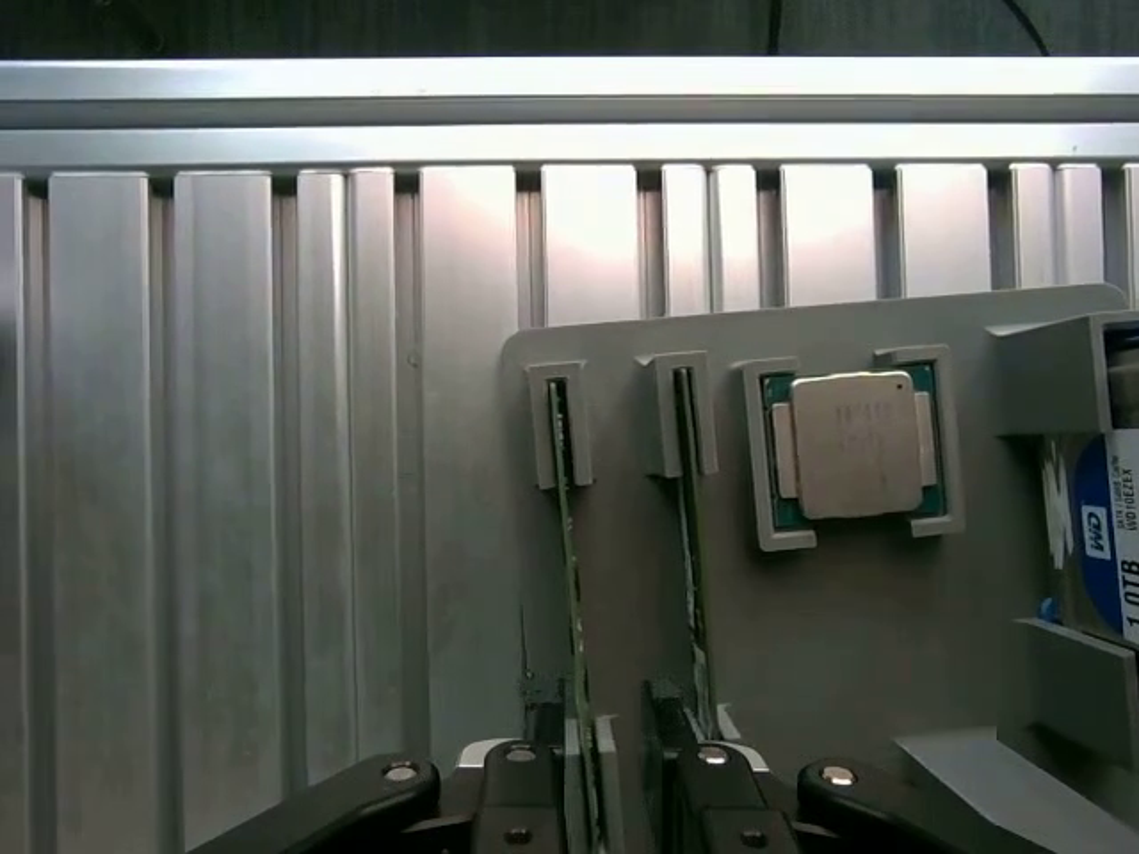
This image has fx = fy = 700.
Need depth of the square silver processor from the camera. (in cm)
21.0
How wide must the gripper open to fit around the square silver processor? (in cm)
3.9
